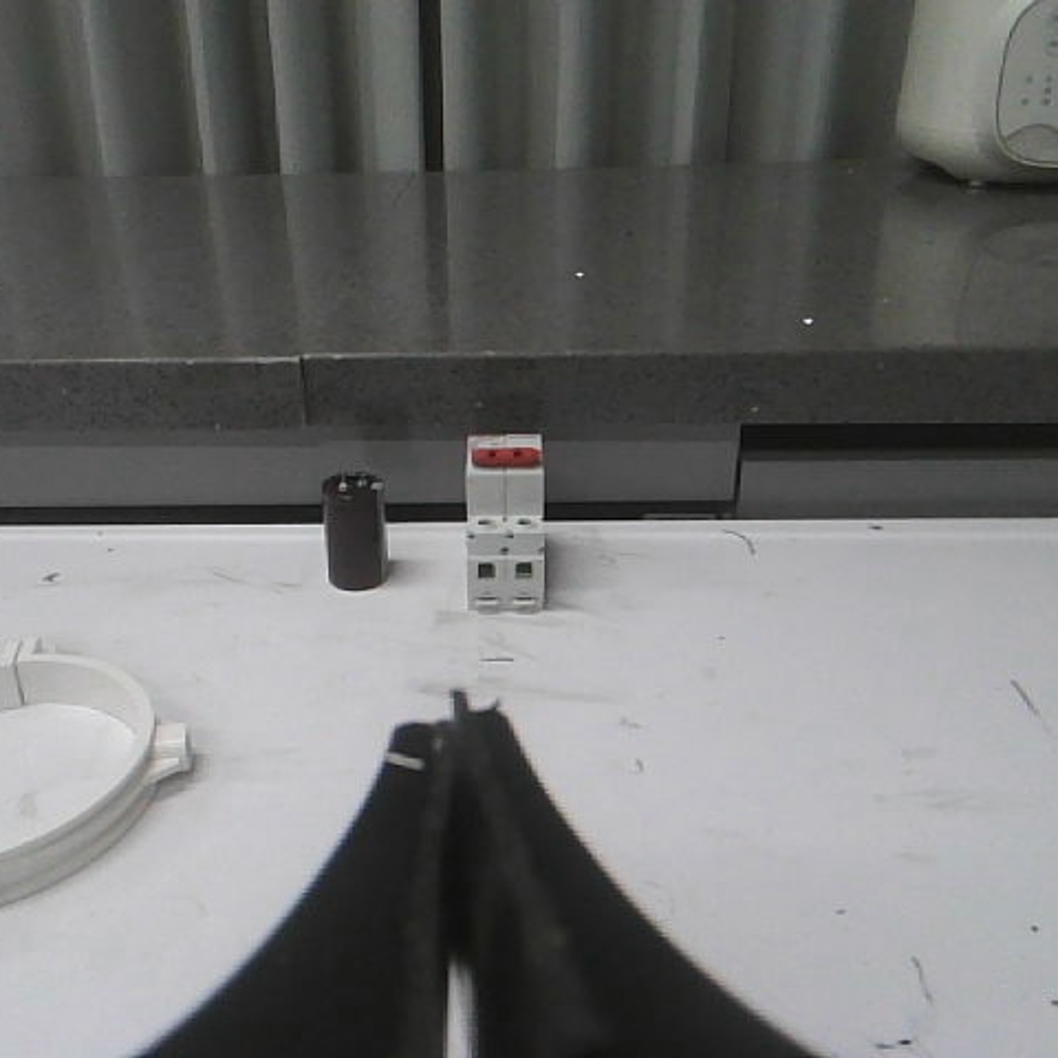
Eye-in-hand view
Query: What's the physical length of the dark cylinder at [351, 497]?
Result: 5.7 cm.
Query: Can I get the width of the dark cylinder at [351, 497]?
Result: 2.9 cm.
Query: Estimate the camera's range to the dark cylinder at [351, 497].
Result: 51.4 cm.
